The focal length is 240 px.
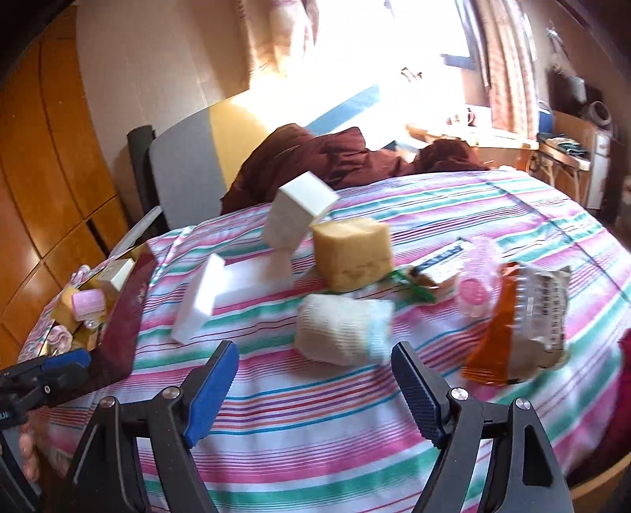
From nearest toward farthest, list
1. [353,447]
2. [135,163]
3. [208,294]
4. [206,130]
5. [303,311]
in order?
[353,447] < [303,311] < [208,294] < [206,130] < [135,163]

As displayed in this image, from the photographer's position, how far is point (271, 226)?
0.949ft

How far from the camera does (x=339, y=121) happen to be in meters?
0.841

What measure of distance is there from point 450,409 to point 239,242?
359 mm

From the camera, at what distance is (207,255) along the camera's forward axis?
37.4 cm

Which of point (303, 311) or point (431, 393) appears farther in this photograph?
point (303, 311)

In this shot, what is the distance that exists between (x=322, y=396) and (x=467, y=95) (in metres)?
1.654

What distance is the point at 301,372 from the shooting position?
0.182 m

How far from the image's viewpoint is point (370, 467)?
0.113 metres

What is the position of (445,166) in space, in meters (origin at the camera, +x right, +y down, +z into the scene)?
(0.305, -0.257, 0.461)

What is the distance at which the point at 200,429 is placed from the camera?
65mm

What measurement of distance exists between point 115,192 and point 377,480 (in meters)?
1.821

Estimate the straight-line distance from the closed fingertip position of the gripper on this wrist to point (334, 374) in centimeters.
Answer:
6.1

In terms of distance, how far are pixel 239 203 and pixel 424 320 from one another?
0.489m

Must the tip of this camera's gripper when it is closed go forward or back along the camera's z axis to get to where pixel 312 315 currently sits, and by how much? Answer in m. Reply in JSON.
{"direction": "forward", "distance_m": 0.044}

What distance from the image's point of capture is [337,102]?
2.654 ft

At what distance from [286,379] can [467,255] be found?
0.180 metres

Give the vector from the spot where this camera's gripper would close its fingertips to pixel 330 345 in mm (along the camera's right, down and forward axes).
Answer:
(10, 10, 33)

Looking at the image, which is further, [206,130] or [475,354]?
[206,130]

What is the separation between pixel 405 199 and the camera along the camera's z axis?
38.4 cm

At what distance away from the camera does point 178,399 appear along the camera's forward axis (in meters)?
0.067

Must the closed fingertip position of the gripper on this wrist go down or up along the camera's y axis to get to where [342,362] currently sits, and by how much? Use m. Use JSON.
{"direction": "down", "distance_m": 0.022}

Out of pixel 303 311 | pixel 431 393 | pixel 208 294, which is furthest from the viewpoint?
pixel 208 294

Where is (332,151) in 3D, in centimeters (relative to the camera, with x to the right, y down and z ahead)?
(3.4, -23.8, 41.5)

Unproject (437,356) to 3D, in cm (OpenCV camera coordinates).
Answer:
(9.4, 6.0, 16.1)

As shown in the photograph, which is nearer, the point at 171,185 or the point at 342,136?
the point at 342,136

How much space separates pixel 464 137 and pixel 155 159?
53.59 inches
